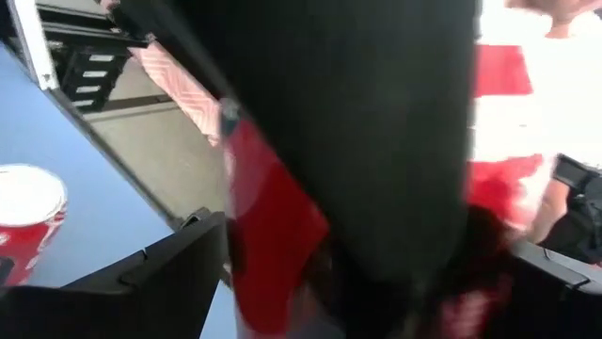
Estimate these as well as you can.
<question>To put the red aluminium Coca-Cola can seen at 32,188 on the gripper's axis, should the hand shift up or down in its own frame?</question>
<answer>down</answer>
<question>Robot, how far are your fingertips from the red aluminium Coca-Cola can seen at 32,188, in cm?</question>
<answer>25 centimeters</answer>
